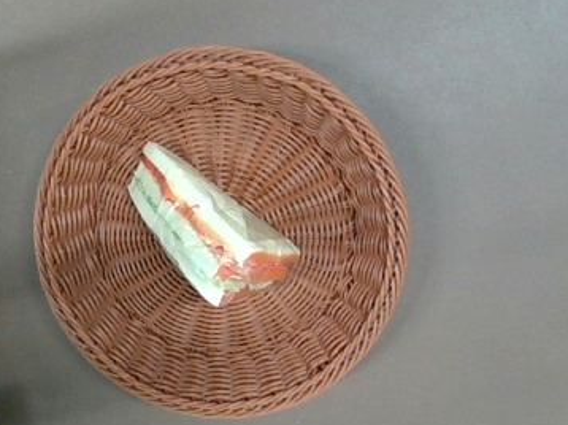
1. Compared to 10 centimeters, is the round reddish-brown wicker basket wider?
yes
